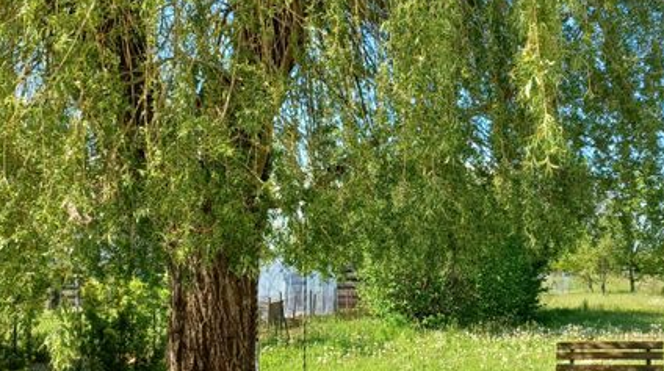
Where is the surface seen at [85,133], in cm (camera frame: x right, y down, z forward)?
(-149, -31, 543)

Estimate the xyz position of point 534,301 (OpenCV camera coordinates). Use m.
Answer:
(5.83, 3.33, 24.52)

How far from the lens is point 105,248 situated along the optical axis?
18.8ft

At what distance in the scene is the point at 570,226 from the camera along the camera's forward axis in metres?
6.59

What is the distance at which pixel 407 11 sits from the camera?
510cm

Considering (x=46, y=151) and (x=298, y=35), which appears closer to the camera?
(x=46, y=151)

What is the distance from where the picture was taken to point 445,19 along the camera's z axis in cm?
505

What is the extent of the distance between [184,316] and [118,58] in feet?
8.65

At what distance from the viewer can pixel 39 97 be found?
5.41 meters

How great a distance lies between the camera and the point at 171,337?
7.65 metres

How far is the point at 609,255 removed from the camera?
736cm

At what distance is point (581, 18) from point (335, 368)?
11.0 meters

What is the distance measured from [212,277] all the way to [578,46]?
147 inches

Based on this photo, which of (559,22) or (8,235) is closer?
(559,22)

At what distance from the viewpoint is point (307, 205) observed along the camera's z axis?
537cm

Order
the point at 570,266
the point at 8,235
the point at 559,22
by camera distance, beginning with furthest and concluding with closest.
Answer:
the point at 570,266, the point at 8,235, the point at 559,22

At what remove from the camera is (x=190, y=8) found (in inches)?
213

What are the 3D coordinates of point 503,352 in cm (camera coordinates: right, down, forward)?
(336, 328, 1669)

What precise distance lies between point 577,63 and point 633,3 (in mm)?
2371

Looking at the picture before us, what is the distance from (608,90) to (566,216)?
997 millimetres

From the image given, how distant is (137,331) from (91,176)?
739 centimetres

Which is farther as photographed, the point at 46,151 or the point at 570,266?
the point at 570,266

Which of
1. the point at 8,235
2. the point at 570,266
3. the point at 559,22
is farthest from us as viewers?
the point at 570,266
